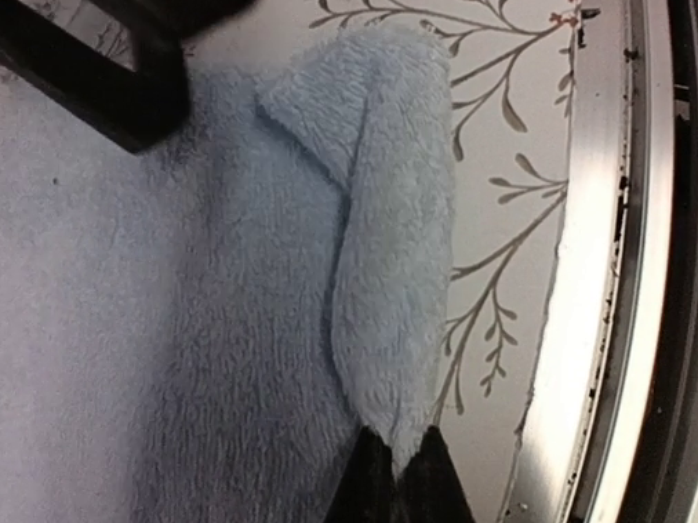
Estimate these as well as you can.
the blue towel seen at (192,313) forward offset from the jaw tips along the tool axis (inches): 1.2
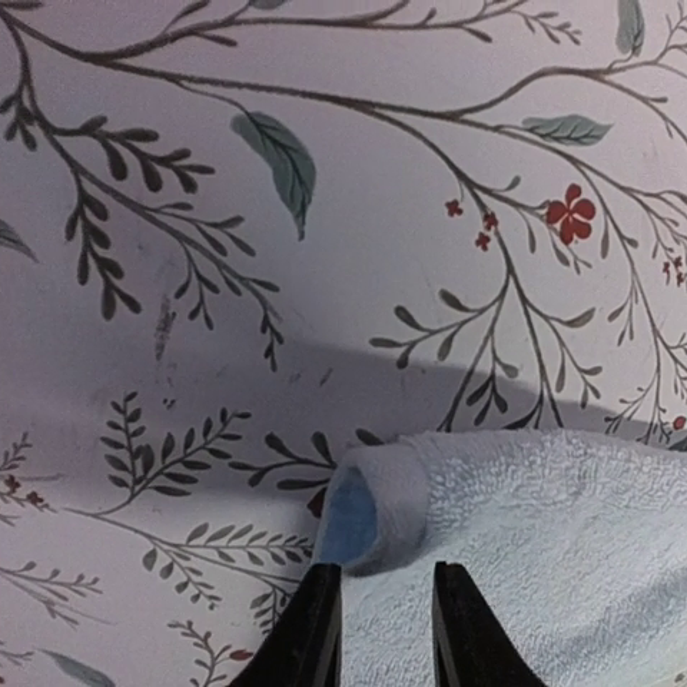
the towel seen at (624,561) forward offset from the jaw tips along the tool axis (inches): 1.7
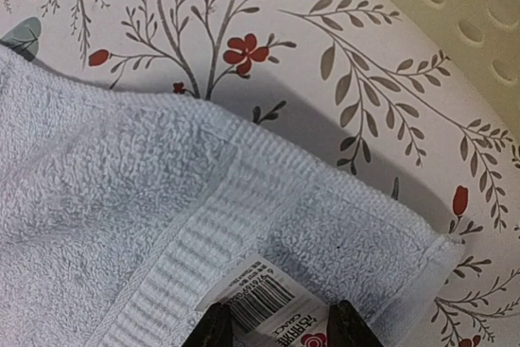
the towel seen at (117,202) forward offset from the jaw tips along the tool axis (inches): 0.6
